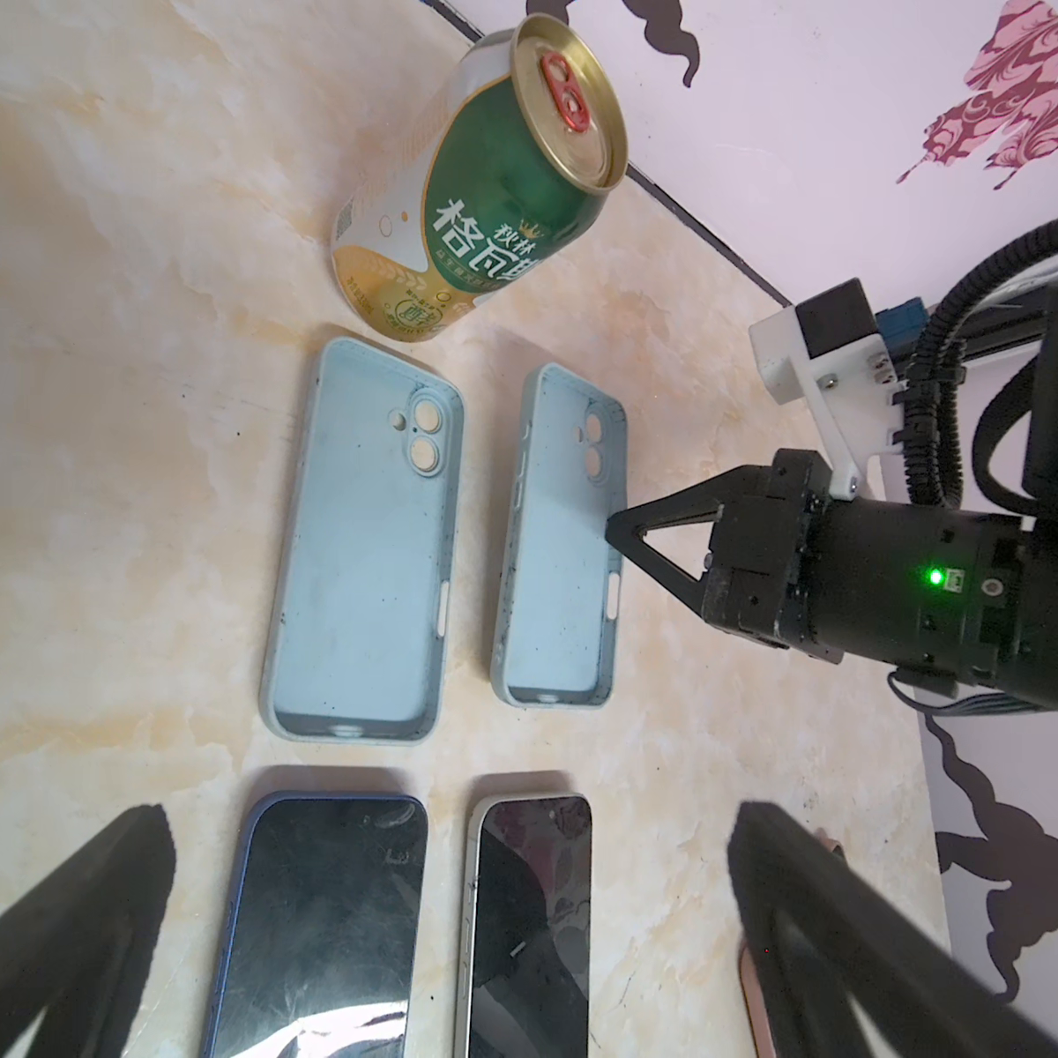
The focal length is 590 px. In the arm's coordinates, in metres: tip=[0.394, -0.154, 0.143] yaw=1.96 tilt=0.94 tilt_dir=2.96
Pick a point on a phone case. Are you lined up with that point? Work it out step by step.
Phone case: pixel (353, 666)
Where the gripper would land if lowered vertically: (205, 764)
Offset right in the picture ~ 0.052 m
Offset up in the picture ~ 0.030 m
Picture right, in the arm's axes = (cos(yaw), sin(yaw)) = (cos(1.96), sin(1.96)) = (-0.379, 0.925)
Picture up, in the arm's axes = (-sin(yaw), cos(yaw)) = (-0.925, -0.379)
Move = offset right * picture right + offset up * picture up = 0.052 * (-0.379, 0.925) + 0.030 * (-0.925, -0.379) = (-0.047, 0.037) m
Goal = tip + move = (0.394, -0.154) + (-0.047, 0.037) = (0.347, -0.117) m
Length of the move = sqrt((-0.047)**2 + 0.037**2) = 0.060 m
Lined up (within 0.02 m)? 0.060 >= 0.02, so no
